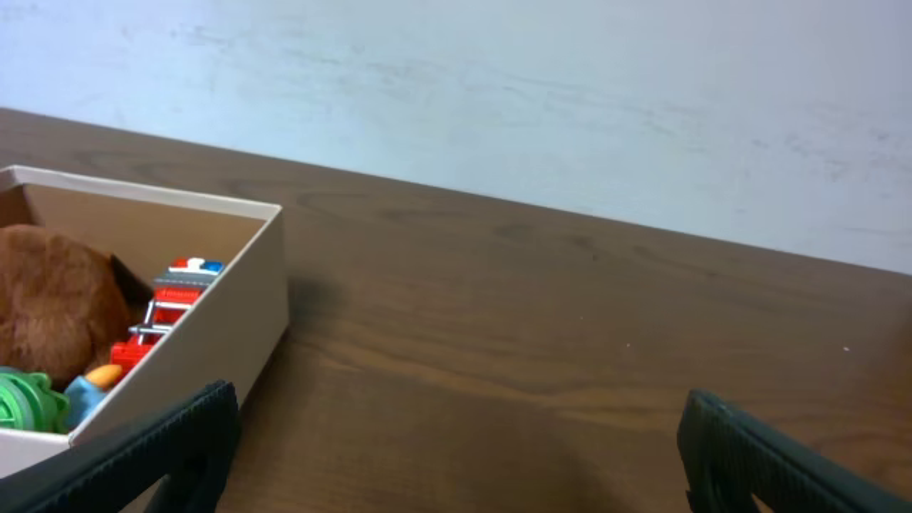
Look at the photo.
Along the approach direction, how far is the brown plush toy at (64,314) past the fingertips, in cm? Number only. 14.1
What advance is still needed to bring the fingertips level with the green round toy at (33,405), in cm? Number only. 7.3
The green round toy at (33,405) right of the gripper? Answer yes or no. no
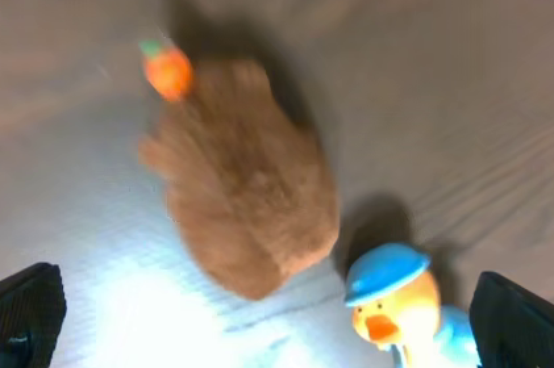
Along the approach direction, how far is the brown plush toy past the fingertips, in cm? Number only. 8.4
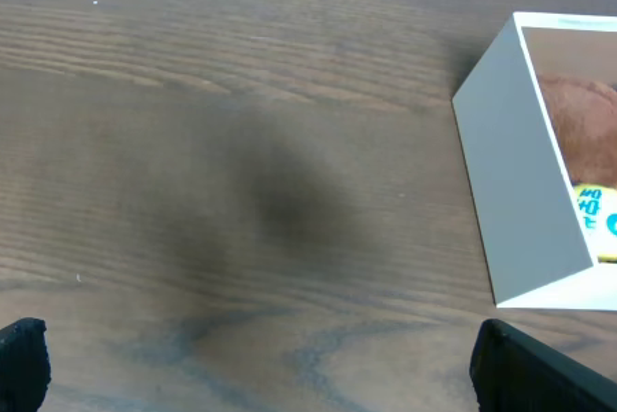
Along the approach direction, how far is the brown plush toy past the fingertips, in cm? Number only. 20.6
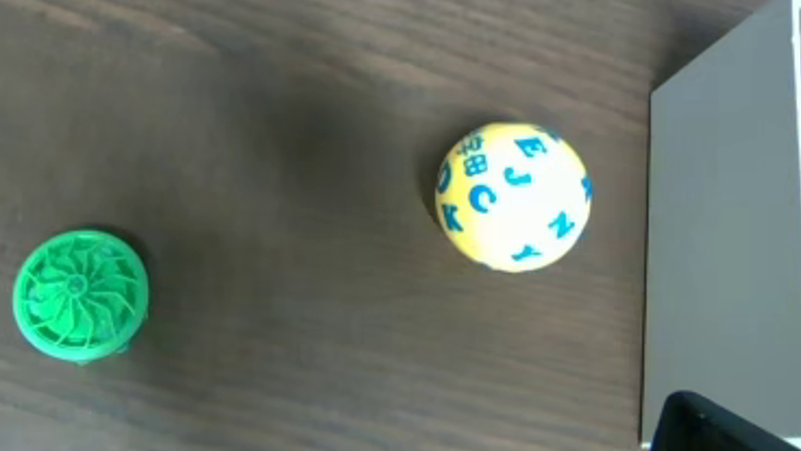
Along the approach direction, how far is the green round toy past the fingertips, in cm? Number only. 15.6
